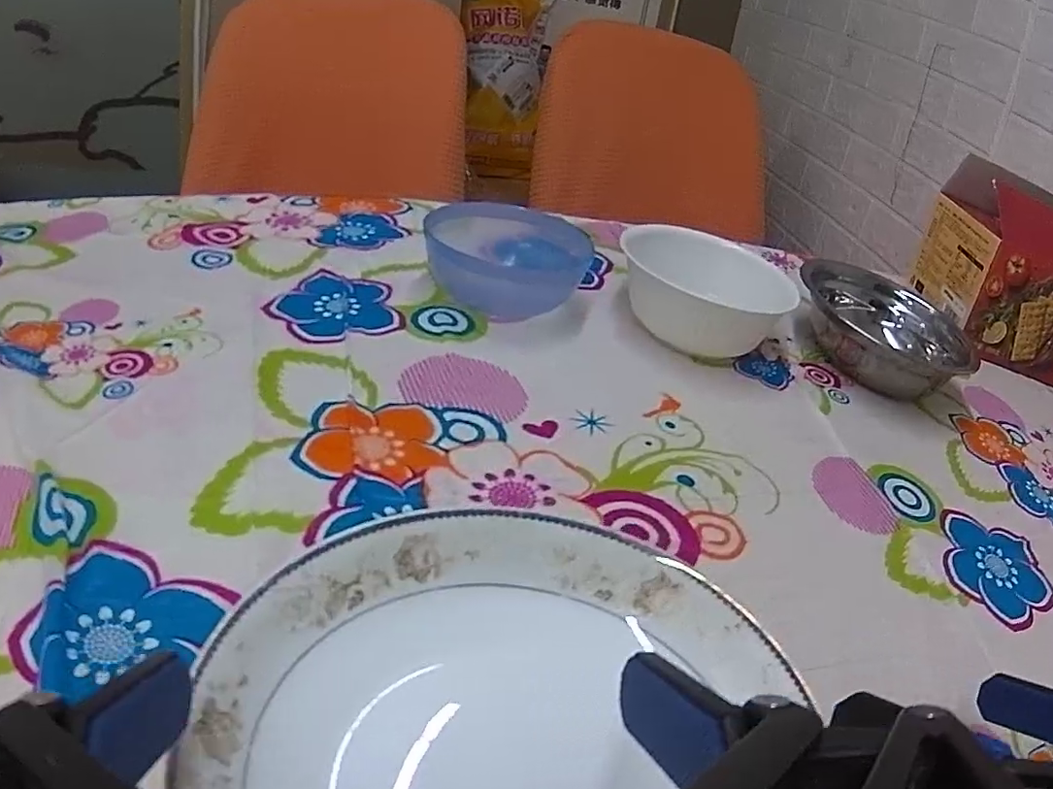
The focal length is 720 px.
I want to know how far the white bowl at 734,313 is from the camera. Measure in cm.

About 36 cm.

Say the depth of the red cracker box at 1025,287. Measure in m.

About 0.44 m.

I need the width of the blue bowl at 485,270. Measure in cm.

About 9 cm.

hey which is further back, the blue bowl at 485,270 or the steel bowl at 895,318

The steel bowl.

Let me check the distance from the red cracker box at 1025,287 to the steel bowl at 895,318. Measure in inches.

About 7 in.

